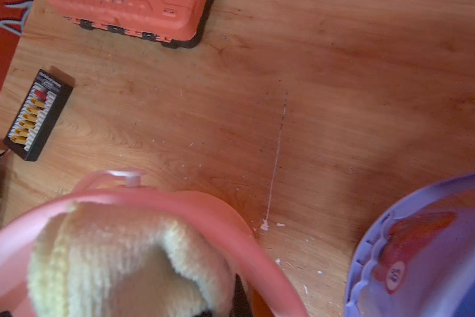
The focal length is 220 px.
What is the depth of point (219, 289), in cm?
7.5
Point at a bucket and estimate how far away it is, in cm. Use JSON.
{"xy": [447, 293], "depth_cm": 10.4}
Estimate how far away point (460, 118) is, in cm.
25.7
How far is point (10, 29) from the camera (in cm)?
45.6
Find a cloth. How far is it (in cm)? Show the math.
Pixel: (125, 272)
Edges: (28, 274), (232, 295)
Apparent size = √((232 − 28)² + (295 − 274)²) = 205 px
Actual size ≈ 6.5 cm
Depth = focal length × actual size ÷ apparent size = 220 × 6.5 ÷ 205 = 7.0 cm
